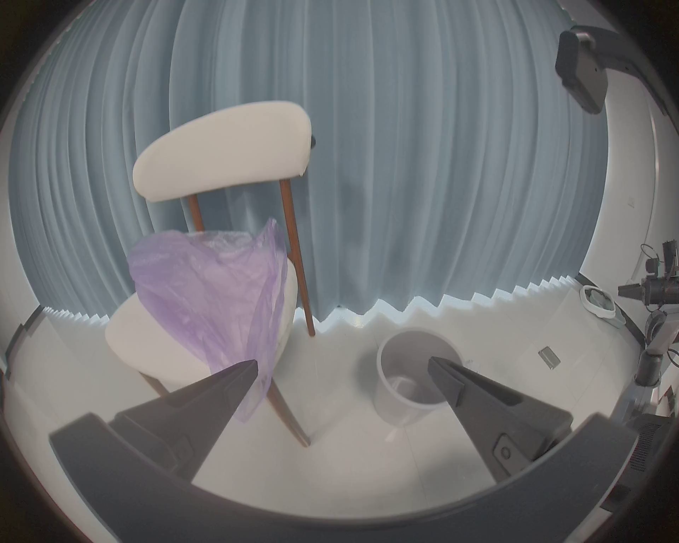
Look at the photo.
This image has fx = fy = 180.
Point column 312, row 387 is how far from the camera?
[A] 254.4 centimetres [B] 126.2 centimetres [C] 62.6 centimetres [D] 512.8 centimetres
[C] 62.6 centimetres
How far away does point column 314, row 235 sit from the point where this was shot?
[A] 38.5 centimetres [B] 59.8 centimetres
[B] 59.8 centimetres
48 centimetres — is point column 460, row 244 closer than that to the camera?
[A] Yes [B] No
[B] No
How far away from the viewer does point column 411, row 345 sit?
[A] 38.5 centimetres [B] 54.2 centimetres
[B] 54.2 centimetres
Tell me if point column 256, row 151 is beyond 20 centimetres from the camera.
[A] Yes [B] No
[A] Yes
